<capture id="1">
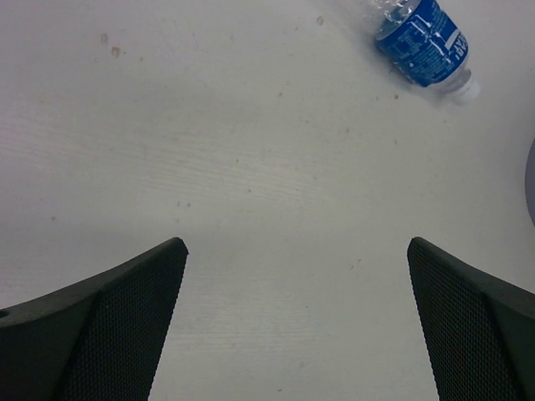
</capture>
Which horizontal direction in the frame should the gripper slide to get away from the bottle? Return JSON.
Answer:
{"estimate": "left"}
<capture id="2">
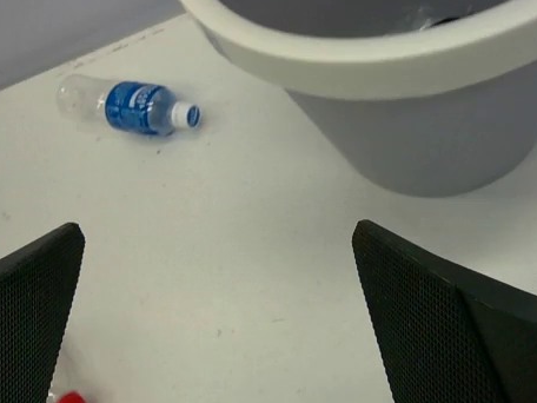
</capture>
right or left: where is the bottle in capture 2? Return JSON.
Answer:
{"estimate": "left"}
